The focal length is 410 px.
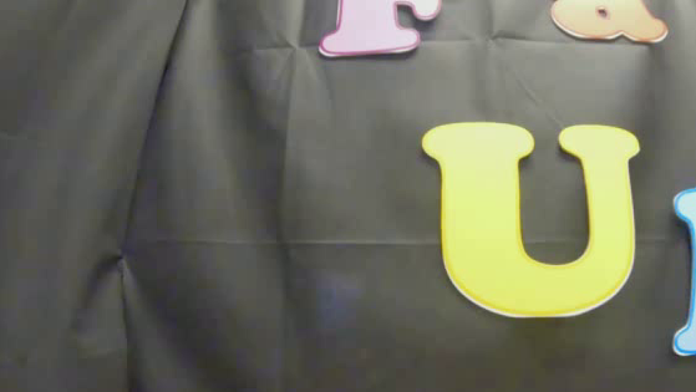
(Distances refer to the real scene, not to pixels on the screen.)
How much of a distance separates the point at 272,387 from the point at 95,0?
971mm

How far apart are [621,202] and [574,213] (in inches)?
3.26

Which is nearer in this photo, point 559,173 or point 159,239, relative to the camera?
point 559,173

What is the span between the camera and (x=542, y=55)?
2.091 feet

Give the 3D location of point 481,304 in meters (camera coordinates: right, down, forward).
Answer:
(0.193, 0.174, 0.529)

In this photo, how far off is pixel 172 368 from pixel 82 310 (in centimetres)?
20.9

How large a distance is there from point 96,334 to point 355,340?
18.49 inches

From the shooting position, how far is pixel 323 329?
591mm

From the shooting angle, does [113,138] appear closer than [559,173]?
No

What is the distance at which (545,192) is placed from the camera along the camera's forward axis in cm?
56.2

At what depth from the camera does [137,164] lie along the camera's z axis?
2.440ft

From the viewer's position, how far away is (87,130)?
2.088 ft

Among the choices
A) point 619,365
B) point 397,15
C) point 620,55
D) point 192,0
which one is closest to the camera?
point 619,365

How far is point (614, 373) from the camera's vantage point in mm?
461

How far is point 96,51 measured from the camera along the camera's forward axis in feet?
2.160

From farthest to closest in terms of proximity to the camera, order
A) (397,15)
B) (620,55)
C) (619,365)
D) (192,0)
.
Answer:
(192,0) > (397,15) > (620,55) > (619,365)

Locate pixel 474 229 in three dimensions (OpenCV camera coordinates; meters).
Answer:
(0.187, 0.053, 0.561)

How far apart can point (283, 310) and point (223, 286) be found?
0.117 metres

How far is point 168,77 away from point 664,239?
1.049 m

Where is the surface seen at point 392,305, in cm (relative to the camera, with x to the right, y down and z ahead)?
(6.8, 18.6, 57.3)

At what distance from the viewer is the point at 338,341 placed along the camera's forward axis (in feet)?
1.901

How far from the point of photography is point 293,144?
701 millimetres

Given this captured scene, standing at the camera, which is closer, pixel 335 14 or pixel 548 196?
pixel 548 196
